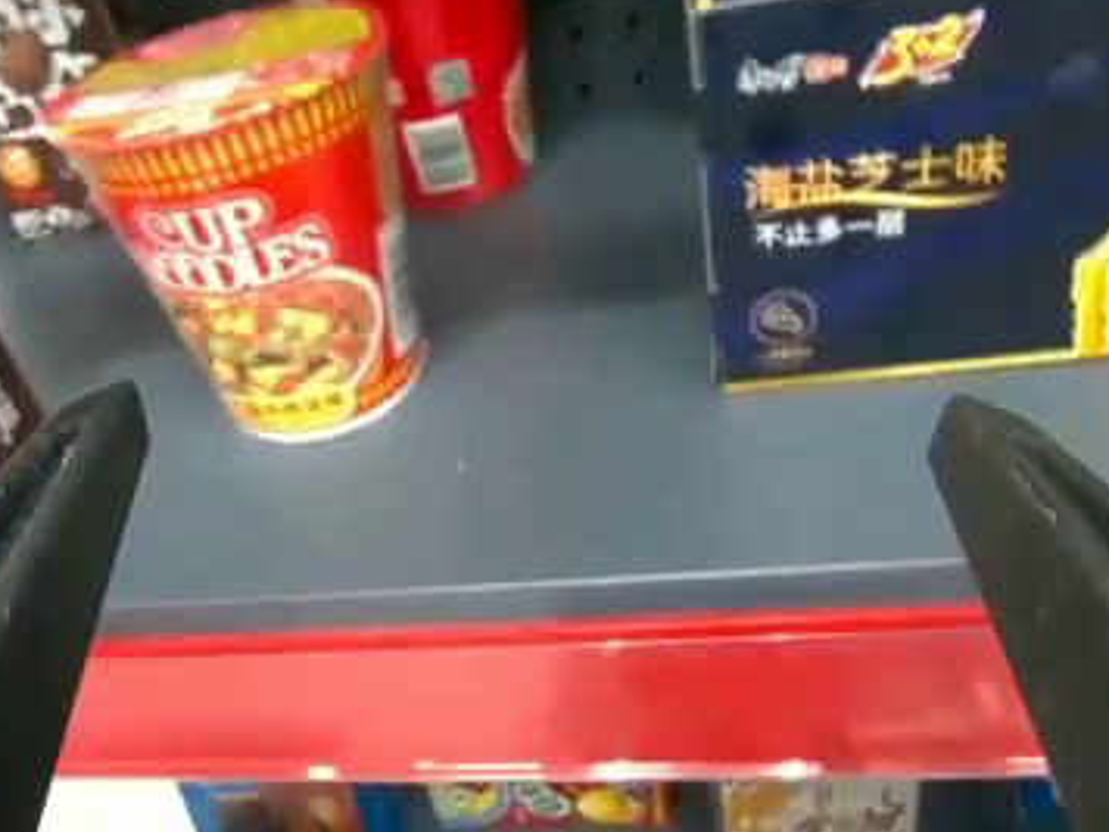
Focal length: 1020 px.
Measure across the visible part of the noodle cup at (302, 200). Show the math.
Actual span ≈ 8.1 cm
Edge pixels: (156, 296), (396, 139)
Span in pixels = √((396 − 156)² + (296 − 139)²) = 287 px
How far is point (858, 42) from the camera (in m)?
0.226
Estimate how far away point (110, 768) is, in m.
0.287
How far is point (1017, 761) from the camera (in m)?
0.226
